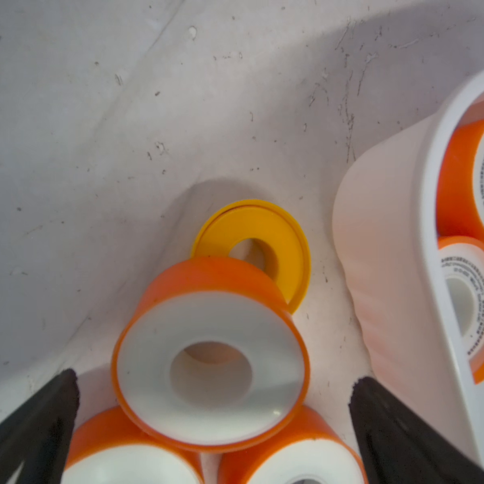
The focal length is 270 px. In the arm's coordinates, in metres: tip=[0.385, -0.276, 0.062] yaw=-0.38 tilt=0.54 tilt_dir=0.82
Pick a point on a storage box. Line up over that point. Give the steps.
Storage box: pixel (383, 268)
Going straight down, the gripper lands at: (217, 374)
Gap right in the image ≈ 0.063 m
Gap up in the image ≈ 0.040 m
Image right, in the arm's axes = (cos(yaw), sin(yaw)) = (cos(-0.38), sin(-0.38)) = (0.929, -0.371)
Image up, in the arm's axes = (-sin(yaw), cos(yaw)) = (0.371, 0.929)
Move = gap right × image right + gap up × image up = 0.063 × (0.929, -0.371) + 0.040 × (0.371, 0.929) = (0.073, 0.014) m
Goal = tip + move = (0.385, -0.276) + (0.073, 0.014) = (0.458, -0.262) m
Distance to move = √(0.073² + 0.014²) = 0.074 m
Lined up already (within 0.02 m)? 0.074 ≥ 0.02, so no
